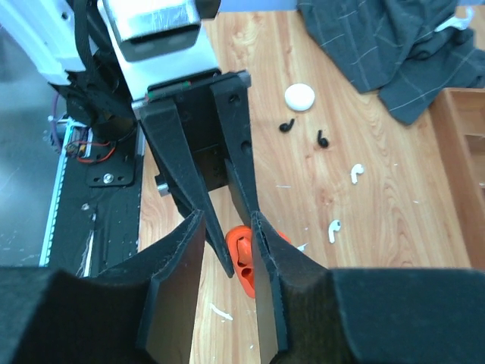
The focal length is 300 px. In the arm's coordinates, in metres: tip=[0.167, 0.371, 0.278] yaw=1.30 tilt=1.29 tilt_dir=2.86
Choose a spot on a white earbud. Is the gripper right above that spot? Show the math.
White earbud: at (334, 227)
Spot straight below the gripper: (227, 238)
Gap right in the picture ≈ 0.150 m
Gap up in the picture ≈ 0.069 m
Picture right, in the arm's axes = (cos(yaw), sin(yaw)) = (cos(1.30), sin(1.30)) = (0.267, 0.964)
Picture up, in the arm's axes = (-sin(yaw), cos(yaw)) = (-0.964, 0.267)
Move = gap right × picture right + gap up × picture up = 0.150 × (0.267, 0.964) + 0.069 × (-0.964, 0.267) = (-0.026, 0.163) m
Goal = tip + move = (0.167, 0.371) + (-0.026, 0.163) = (0.141, 0.534) m
Length of the move = √((-0.026)² + 0.163²) = 0.165 m
Lined up (within 0.02 m)? 0.165 ≥ 0.02, so no
